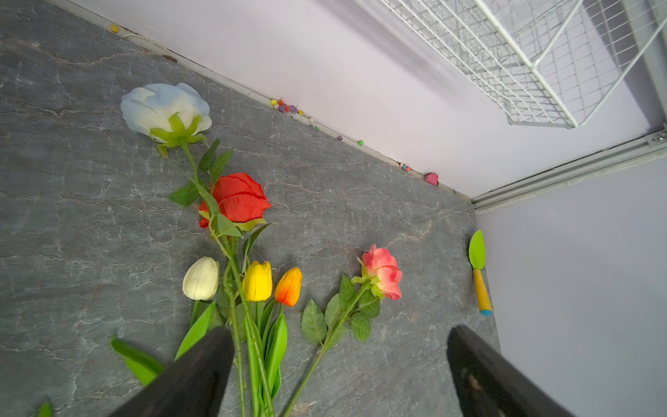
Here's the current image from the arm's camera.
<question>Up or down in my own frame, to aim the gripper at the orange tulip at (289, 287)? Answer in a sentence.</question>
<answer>For pointing at the orange tulip at (289, 287), the required vertical shift in the gripper's own frame is down.</answer>
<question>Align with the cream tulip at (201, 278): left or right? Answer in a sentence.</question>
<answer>With respect to the fingers, the cream tulip at (201, 278) is located on the left.</answer>
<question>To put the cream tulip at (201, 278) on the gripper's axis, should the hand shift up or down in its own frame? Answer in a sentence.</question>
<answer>In the tool frame, the vertical direction toward the cream tulip at (201, 278) is down.</answer>
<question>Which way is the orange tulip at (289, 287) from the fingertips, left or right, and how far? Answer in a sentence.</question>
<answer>Seen from the wrist camera, the orange tulip at (289, 287) is offset from the fingertips by 6.1 centimeters left.</answer>
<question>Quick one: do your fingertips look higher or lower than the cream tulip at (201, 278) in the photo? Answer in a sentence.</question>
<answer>The fingertips are lower in the photo.</answer>
